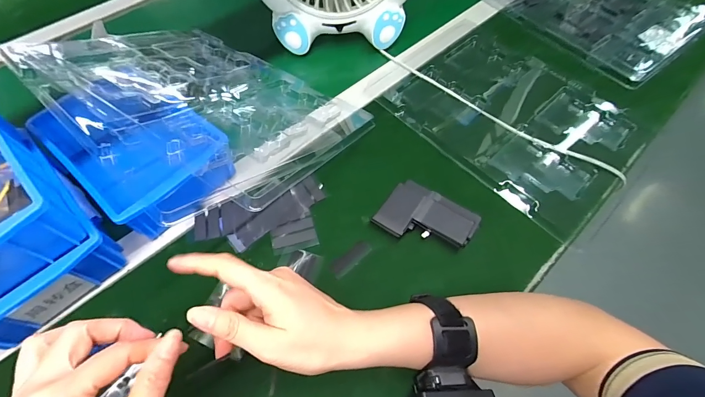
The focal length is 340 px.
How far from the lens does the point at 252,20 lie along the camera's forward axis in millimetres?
563

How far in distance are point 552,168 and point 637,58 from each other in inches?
13.38

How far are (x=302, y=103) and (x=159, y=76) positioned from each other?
0.574 feet

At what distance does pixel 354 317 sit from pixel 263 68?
0.40 metres

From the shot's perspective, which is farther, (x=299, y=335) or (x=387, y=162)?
(x=387, y=162)

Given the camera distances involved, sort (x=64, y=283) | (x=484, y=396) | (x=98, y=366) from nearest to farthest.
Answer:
(x=98, y=366)
(x=484, y=396)
(x=64, y=283)

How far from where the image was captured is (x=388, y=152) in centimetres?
44.9

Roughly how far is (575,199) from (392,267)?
0.811 ft

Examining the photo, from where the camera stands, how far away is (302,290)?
0.25m

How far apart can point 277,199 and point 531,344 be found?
290 millimetres

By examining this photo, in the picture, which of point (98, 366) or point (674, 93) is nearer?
point (98, 366)

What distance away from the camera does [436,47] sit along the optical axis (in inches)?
21.59

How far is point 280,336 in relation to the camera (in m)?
0.23

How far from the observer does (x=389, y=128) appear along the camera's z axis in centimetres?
45.8

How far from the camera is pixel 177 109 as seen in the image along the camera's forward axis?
14.91 inches

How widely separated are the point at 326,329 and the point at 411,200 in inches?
7.49

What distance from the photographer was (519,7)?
61.8 centimetres

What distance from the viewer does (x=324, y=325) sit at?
0.24 meters

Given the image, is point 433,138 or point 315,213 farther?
point 433,138

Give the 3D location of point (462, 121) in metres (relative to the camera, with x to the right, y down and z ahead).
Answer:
(0.149, -0.105, 0.461)

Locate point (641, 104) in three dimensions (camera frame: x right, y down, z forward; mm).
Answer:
(515, -167, 604)

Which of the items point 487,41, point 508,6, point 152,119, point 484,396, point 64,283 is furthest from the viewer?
point 508,6

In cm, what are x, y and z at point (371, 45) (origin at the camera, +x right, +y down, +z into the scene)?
(3.1, -24.9, 54.9)
